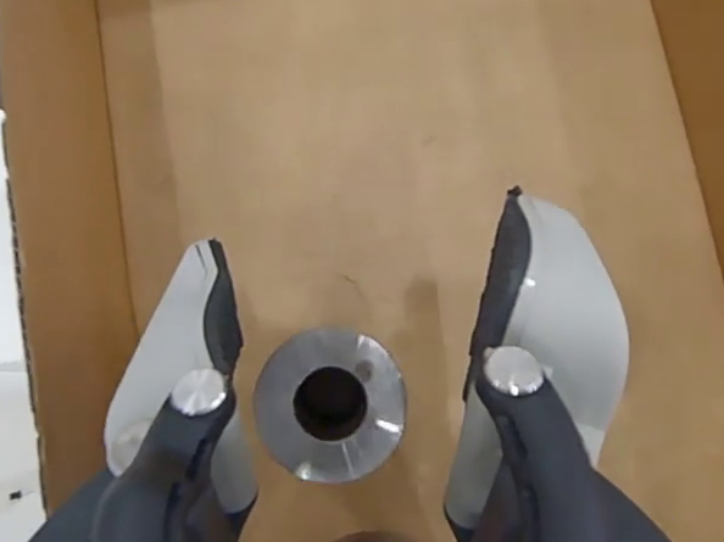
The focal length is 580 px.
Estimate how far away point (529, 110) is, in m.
0.204
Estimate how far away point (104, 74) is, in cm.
20.2
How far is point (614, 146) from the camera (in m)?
0.203
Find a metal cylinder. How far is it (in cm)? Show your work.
Location: (330, 389)
Endpoints: (329, 328), (329, 482)
Size in pixels = 482 − 328 = 154 px
Actual size ≈ 3.7 cm
Depth = focal length × actual size ÷ size in pixels = 580 × 3.7 ÷ 154 = 13.9 cm
